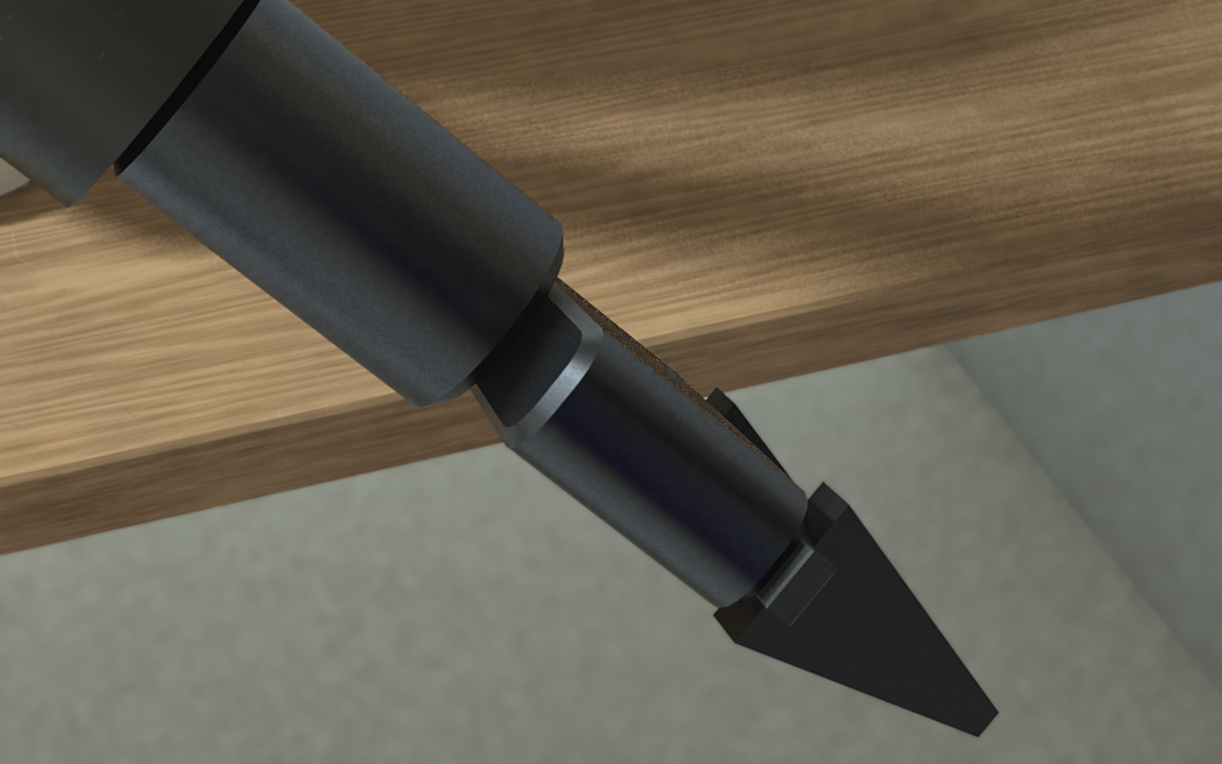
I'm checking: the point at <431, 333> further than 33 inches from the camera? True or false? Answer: False.
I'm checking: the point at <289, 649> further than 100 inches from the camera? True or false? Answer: False.
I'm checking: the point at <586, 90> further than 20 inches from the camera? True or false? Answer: True.
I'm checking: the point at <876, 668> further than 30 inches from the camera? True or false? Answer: False.
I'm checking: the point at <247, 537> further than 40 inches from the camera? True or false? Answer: True.
